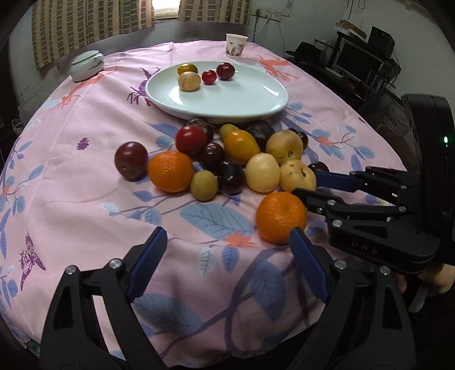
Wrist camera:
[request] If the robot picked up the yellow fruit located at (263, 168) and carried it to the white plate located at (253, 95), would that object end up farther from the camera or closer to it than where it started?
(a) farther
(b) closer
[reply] a
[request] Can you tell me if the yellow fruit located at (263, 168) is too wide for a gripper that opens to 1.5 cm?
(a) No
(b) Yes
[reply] b
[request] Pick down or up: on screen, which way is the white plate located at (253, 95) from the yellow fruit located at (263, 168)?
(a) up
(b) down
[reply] a
